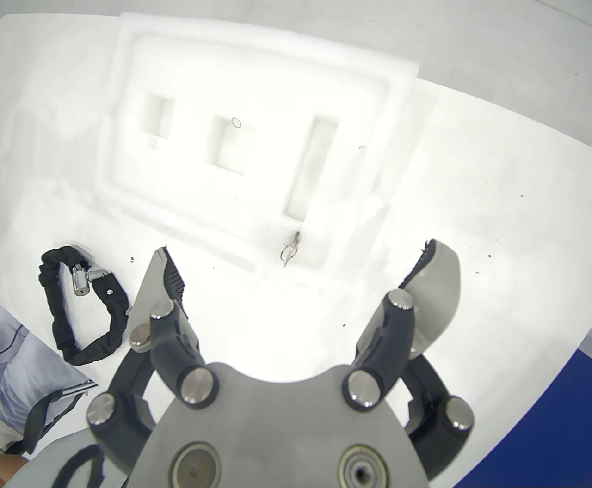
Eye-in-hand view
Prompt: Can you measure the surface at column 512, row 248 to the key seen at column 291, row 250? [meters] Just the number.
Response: 0.220

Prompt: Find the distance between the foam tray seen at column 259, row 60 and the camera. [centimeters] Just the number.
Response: 19.6

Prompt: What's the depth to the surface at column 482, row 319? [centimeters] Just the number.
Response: 21.7

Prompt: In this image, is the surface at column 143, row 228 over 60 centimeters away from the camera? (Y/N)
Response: N

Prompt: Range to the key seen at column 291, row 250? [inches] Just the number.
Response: 8.6

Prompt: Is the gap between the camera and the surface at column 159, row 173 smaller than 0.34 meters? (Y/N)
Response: Y

